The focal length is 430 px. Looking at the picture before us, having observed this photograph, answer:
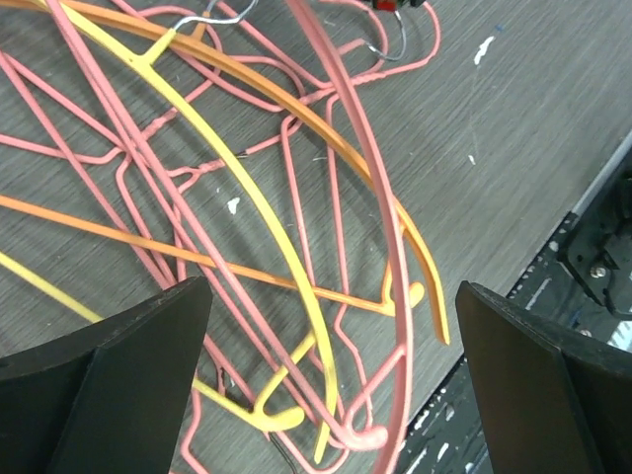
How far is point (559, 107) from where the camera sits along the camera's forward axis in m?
0.357

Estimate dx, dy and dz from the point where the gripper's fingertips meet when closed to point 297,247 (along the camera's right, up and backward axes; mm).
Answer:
(-17, 12, -127)

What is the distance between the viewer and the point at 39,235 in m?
0.231

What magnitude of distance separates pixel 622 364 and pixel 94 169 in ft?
0.830

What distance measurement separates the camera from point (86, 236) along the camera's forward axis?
239 mm

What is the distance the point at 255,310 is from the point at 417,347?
13.5cm

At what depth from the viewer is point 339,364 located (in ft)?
0.921

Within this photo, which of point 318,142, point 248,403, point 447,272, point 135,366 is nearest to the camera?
point 135,366

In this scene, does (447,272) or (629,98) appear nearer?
(447,272)

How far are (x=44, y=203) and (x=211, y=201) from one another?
86 mm

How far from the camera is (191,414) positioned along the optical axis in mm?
250

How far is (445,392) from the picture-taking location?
0.304 meters

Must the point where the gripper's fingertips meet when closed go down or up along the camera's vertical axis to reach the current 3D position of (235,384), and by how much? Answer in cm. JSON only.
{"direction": "down", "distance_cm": 7.0}

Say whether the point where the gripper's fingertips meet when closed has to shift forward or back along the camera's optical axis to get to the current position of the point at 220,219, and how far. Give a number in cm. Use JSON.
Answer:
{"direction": "forward", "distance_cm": 11.2}

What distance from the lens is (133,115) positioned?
249mm

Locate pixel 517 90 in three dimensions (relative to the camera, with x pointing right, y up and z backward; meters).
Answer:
(0.167, 0.121, -0.343)

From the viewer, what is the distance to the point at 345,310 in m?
0.284

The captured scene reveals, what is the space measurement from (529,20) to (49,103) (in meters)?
0.362

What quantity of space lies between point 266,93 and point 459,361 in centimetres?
23.2

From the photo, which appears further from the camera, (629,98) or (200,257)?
(629,98)

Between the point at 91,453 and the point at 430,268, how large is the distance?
22.9cm

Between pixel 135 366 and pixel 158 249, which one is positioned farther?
pixel 158 249

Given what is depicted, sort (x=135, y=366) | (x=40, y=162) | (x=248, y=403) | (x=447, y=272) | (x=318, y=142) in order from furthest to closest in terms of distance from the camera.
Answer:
(x=447, y=272) > (x=318, y=142) > (x=248, y=403) > (x=40, y=162) > (x=135, y=366)

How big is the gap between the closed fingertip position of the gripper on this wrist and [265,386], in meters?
0.132

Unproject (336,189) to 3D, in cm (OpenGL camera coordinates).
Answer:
(1.4, 3.2, -28.5)

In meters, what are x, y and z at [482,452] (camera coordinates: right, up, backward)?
(0.125, -0.162, -0.311)

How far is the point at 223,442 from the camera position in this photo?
0.255 metres
